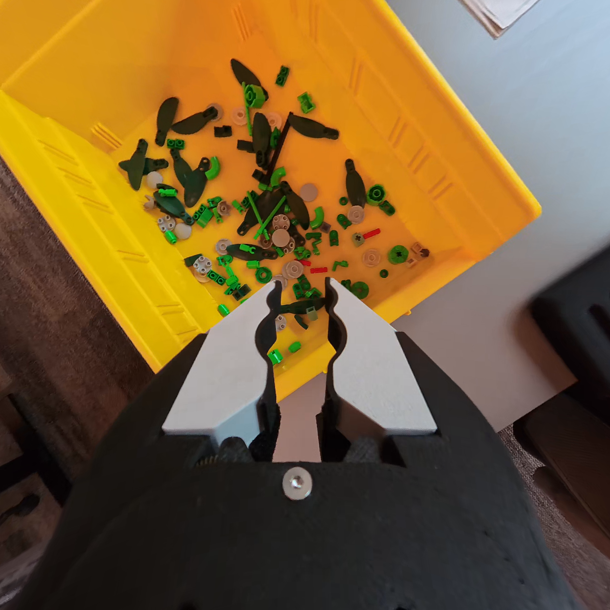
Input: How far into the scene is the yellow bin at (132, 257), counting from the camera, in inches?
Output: Approximately 7.2 in.
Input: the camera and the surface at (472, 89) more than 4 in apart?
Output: Yep.
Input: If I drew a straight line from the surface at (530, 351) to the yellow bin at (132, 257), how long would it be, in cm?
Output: roughly 33.3 cm
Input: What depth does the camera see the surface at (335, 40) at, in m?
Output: About 0.166 m.
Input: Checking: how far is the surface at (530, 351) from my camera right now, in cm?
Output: Estimated at 22.6 cm.
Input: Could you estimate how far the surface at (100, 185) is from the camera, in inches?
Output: Somewhere near 8.0 in.
